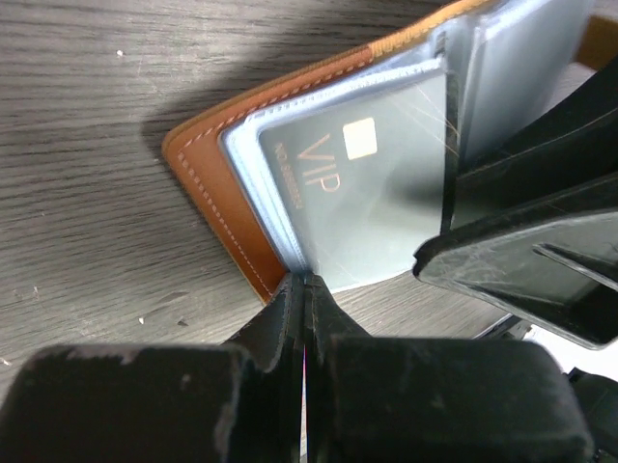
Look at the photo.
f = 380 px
fingertips → the card holder seen at (194, 151) - 7.1 centimeters
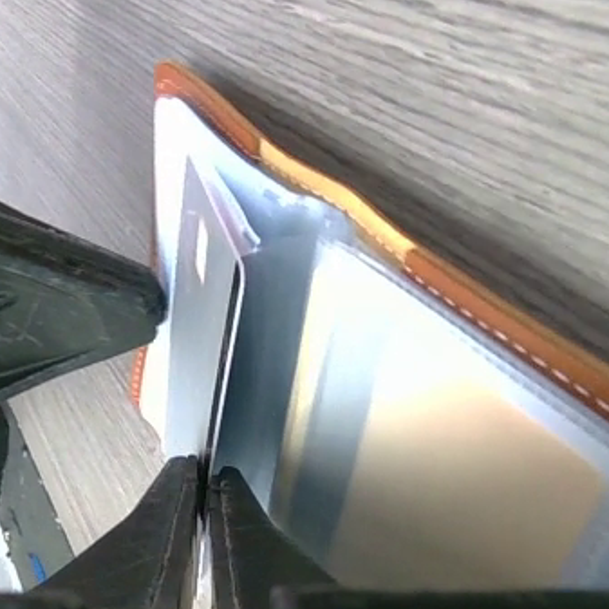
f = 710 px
fingertips → the card holder seen at (402, 409) - 5.5 centimeters
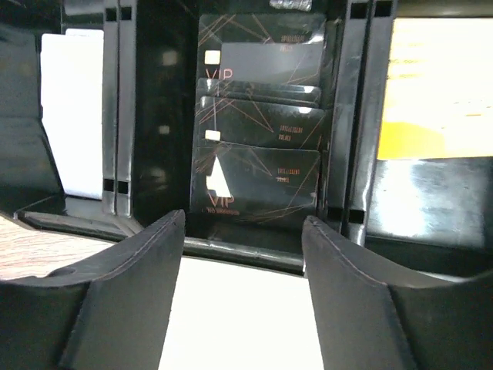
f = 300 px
fingertips → the card holder seen at (243, 184) - 7.0 centimeters
